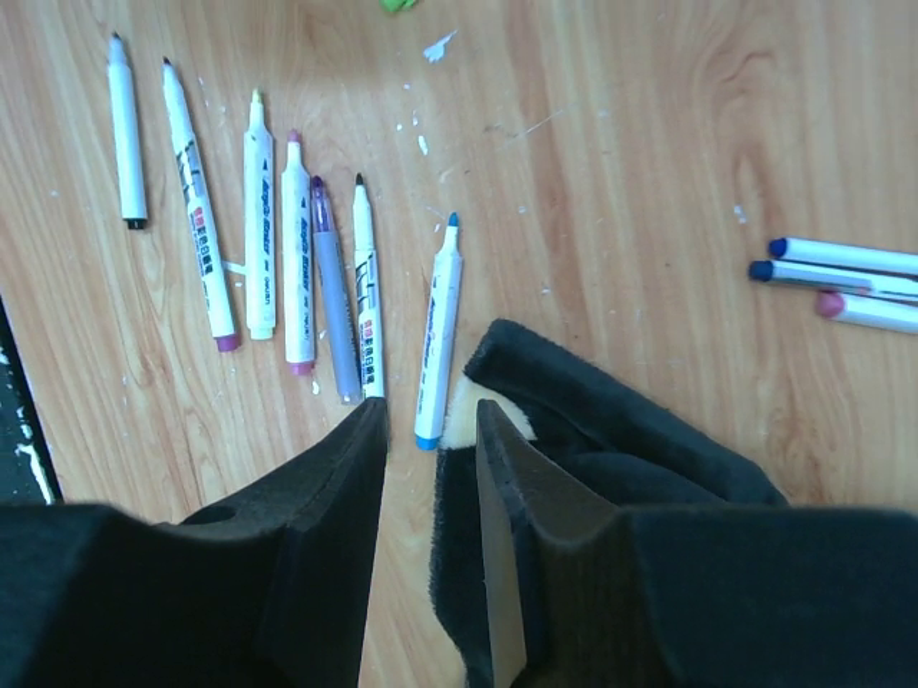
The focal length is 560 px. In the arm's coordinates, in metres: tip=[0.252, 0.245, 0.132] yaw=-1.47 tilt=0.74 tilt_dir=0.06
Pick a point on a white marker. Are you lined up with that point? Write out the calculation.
White marker: at (448, 264)
Spot straight below the gripper: (432, 352)
Gap right in the picture: about 0.007 m
Gap up in the picture: about 0.040 m
Picture right, in the arm's axes = (cos(yaw), sin(yaw)) = (cos(-1.47), sin(-1.47)) = (0.101, -0.995)
Picture up, in the arm's axes = (-sin(yaw), cos(yaw)) = (0.995, 0.101)
Move = gap right * picture right + gap up * picture up = 0.007 * (0.101, -0.995) + 0.040 * (0.995, 0.101) = (0.041, -0.003) m
New position = tip + move = (0.252, 0.245) + (0.041, -0.003) = (0.293, 0.242) m
Length of the move = sqrt(0.041^2 + (-0.003)^2) = 0.041 m
Lined up (within 0.02 m)? 0.041 >= 0.02, so no
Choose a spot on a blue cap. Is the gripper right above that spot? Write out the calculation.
Blue cap: at (760, 268)
Spot straight below the gripper: (432, 352)
Gap right in the picture: about 0.153 m
Gap up in the picture: about 0.039 m
Picture right, in the arm's axes = (cos(yaw), sin(yaw)) = (cos(-1.47), sin(-1.47)) = (0.101, -0.995)
Picture up, in the arm's axes = (-sin(yaw), cos(yaw)) = (0.995, 0.101)
Move = gap right * picture right + gap up * picture up = 0.153 * (0.101, -0.995) + 0.039 * (0.995, 0.101) = (0.054, -0.148) m
New position = tip + move = (0.252, 0.245) + (0.054, -0.148) = (0.306, 0.097) m
Length of the move = sqrt(0.054^2 + (-0.148)^2) = 0.158 m
Lined up (within 0.02 m)? 0.158 >= 0.02, so no
